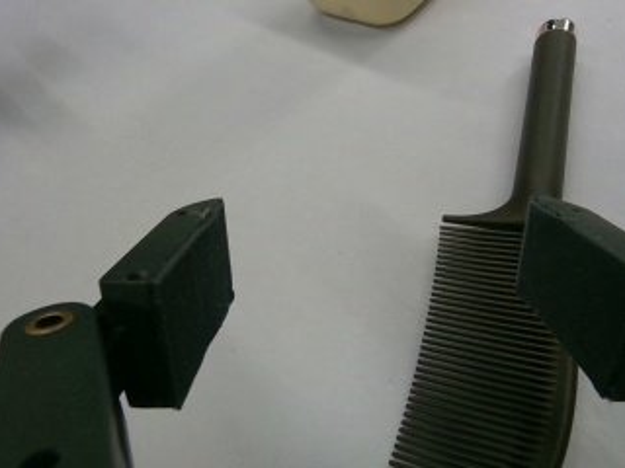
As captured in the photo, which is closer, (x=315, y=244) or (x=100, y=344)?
(x=100, y=344)

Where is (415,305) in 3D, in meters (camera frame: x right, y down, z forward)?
(0.040, 0.028, 0.164)

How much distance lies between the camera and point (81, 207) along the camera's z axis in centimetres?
25.5

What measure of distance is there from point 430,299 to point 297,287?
5.6 centimetres

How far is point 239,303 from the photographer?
7.44 inches

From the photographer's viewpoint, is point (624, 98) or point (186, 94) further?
point (186, 94)

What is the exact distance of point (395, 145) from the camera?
21.0 centimetres

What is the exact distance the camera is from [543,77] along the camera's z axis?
0.623 ft

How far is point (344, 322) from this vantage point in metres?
0.17

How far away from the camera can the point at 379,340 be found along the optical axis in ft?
0.53

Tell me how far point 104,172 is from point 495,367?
0.24 meters

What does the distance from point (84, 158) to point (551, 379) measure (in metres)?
0.28

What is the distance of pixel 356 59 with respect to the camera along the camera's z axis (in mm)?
255

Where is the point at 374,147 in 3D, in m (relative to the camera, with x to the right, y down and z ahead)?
(0.032, -0.044, 0.214)

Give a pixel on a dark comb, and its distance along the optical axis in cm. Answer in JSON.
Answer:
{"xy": [506, 322], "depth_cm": 14.6}

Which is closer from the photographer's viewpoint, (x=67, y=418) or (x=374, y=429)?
(x=67, y=418)

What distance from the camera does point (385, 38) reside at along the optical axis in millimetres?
258

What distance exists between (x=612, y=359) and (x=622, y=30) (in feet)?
0.71
